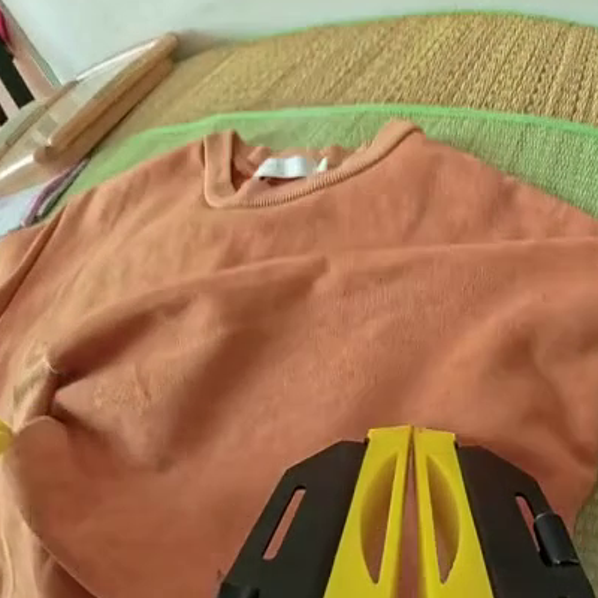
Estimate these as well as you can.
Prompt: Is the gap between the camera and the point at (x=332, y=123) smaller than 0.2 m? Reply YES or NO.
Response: NO.

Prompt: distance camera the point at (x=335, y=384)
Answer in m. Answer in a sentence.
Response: The point at (x=335, y=384) lies at roughly 0.211 m from the camera.

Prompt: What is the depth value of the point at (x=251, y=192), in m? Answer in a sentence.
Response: The estimated depth of the point at (x=251, y=192) from the camera is 0.343 m.

